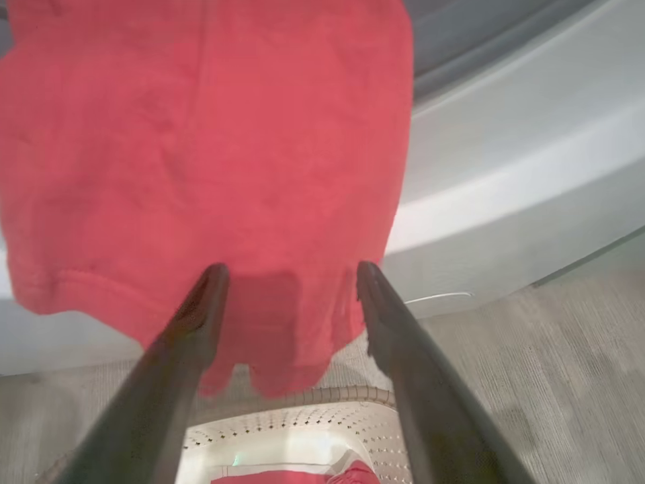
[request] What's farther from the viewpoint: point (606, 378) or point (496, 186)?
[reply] point (606, 378)
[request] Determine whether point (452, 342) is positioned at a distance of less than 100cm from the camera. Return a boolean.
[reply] true
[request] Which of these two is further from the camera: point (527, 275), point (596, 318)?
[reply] point (596, 318)
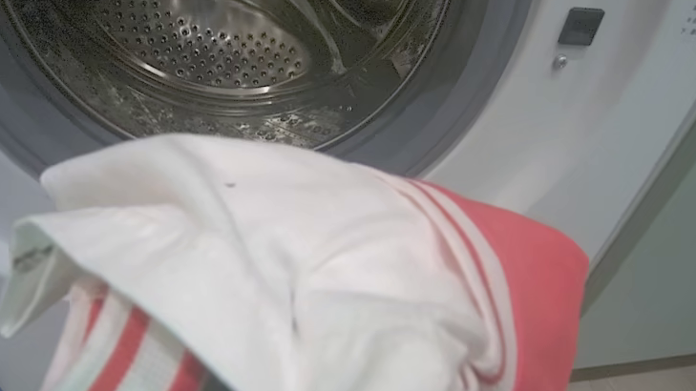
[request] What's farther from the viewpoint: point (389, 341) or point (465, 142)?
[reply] point (465, 142)
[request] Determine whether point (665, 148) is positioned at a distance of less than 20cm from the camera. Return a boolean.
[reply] false
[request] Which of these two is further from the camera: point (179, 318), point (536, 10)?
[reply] point (536, 10)
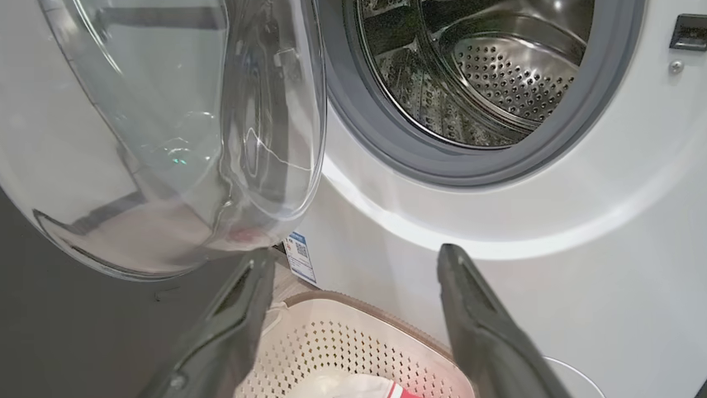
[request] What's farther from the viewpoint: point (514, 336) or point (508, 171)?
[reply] point (508, 171)
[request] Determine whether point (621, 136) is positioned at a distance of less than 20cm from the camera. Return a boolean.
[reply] false
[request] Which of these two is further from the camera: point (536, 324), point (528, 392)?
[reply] point (536, 324)
